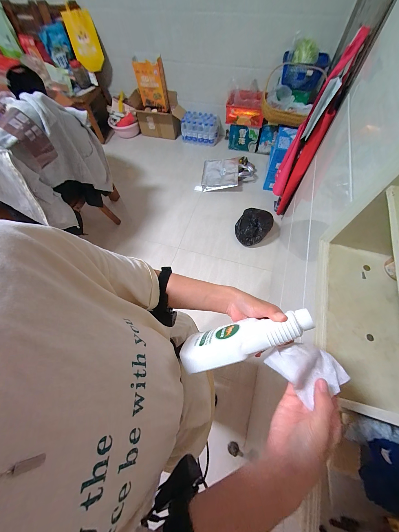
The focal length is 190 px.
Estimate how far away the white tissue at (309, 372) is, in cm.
26.9
